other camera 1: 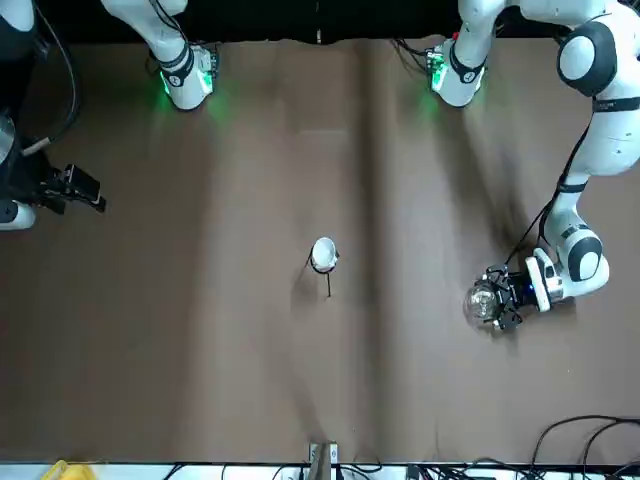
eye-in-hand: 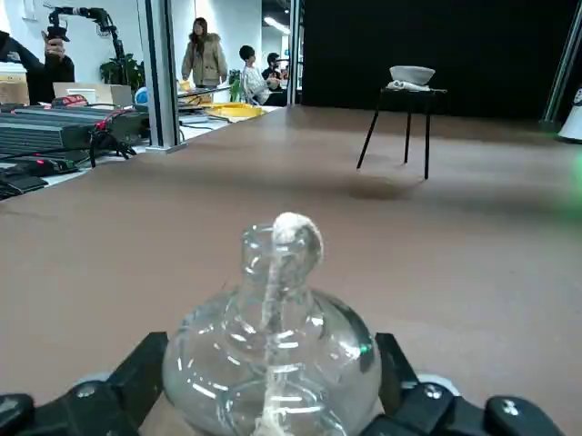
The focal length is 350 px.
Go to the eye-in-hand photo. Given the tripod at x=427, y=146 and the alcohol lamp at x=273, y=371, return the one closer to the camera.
The alcohol lamp is closest.

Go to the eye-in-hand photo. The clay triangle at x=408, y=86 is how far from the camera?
About 50.8 cm from the camera.

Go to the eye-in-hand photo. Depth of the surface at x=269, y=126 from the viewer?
100.3 cm or so.

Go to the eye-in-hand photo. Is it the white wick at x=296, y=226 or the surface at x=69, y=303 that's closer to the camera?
The white wick at x=296, y=226 sits closer.

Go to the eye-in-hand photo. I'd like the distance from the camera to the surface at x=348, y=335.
11.9 cm.

